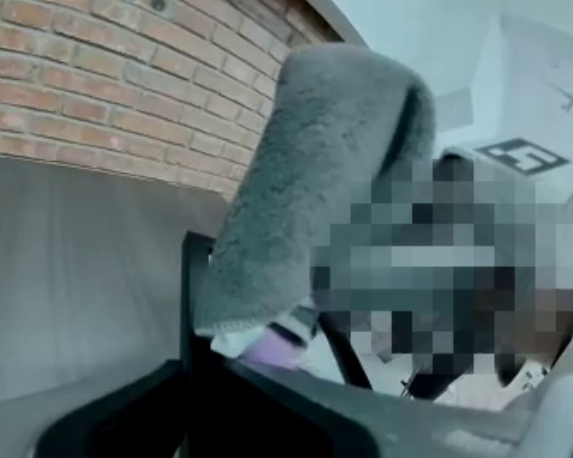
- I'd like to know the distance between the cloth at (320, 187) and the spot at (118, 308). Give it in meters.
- roughly 0.310 meters
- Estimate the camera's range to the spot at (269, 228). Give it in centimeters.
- roughly 10.0 centimeters
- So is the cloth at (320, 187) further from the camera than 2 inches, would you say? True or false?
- true
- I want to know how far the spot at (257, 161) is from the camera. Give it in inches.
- roughly 4.1 inches
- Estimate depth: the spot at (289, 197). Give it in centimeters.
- roughly 9.9 centimeters
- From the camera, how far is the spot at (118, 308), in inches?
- roughly 10.9 inches
